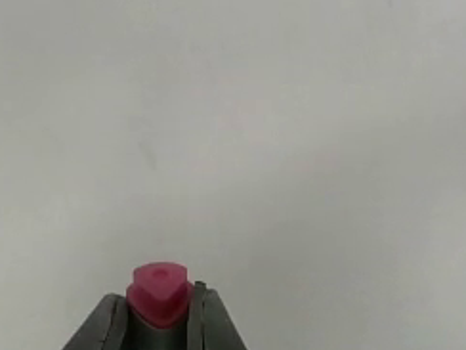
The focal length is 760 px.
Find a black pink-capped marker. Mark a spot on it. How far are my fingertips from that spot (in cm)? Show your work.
Where the fingertips would meet: at (164, 310), depth ≈ 14.9 cm
Black pink-capped marker: at (159, 293), depth ≈ 13.7 cm
Ahead = object depth − fingertip depth = 13.7 − 14.9 = -1.2 cm
Right of the fingertips ≈ -0.1 cm
Down from the fingertips ≈ -0.4 cm
Distance = √(ahead² + right² + down²) = √((-1.2)² + (-0.1)² + (-0.4)²) = 1.3 cm
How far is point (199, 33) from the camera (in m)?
0.244
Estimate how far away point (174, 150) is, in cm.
25.9
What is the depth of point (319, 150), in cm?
25.1
